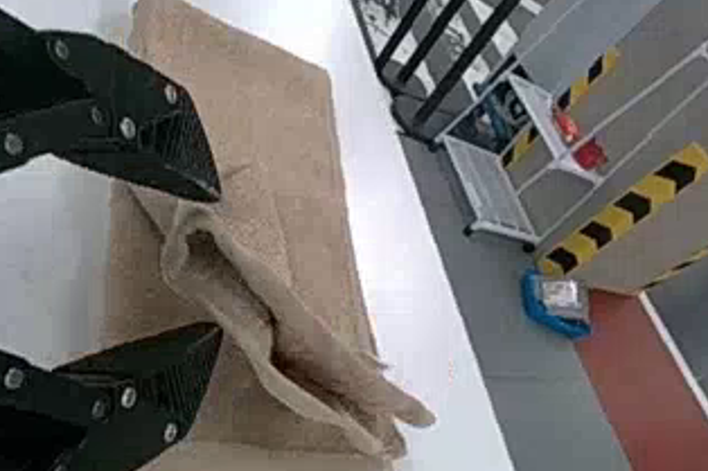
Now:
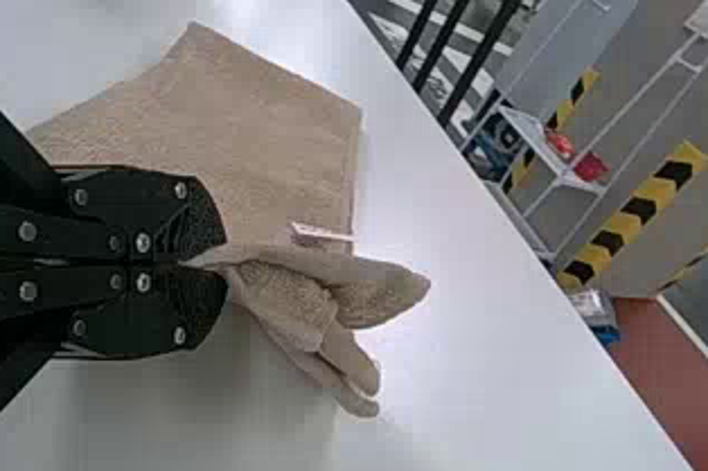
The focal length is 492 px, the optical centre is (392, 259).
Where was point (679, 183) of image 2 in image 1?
[680, 185]
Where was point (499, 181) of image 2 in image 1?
[499, 153]
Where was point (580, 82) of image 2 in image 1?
[600, 60]
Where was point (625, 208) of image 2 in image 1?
[619, 202]
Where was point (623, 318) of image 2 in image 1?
[597, 313]
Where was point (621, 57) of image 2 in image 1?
[646, 40]
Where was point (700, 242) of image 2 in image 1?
[692, 247]
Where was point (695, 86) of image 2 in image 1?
out of view
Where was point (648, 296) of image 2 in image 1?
[629, 292]
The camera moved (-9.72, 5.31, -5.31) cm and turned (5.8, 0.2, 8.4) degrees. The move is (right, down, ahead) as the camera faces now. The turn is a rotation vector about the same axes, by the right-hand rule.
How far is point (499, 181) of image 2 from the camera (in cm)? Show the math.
Same point in image 1: (499, 153)
Lens distortion: small
With the camera's turn undone = (499, 153) rotated by (-5.8, -0.2, -8.4) degrees = (483, 190)
Disparity in x = 483 - 499 = -16 px
Pixels from centre = 483 - 392 = 91 px
Depth = (focal length × move right - pixels from centre × move ahead) / disparity = (492 × (-9.72) - 91 × (-5.31)) / (-16) = (-4782.24 - (-483.21)) / (-16) = -4299.03 / (-16) = 268.7 cm
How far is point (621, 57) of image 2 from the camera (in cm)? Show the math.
Same point in image 1: (646, 40)
Lens distortion: small
With the camera's turn undone = (646, 40) rotated by (-5.8, -0.2, -8.4) degrees = (604, 65)
Disparity in x = 604 - 621 = -17 px
Pixels from centre = 604 - 392 = 212 px
Depth = (focal length × move right - pixels from centre × move ahead) / disparity = (492 × (-9.72) - 212 × (-5.31)) / (-17) = (-4782.24 - (-1125.72)) / (-17) = -3656.52 / (-17) = 215.1 cm
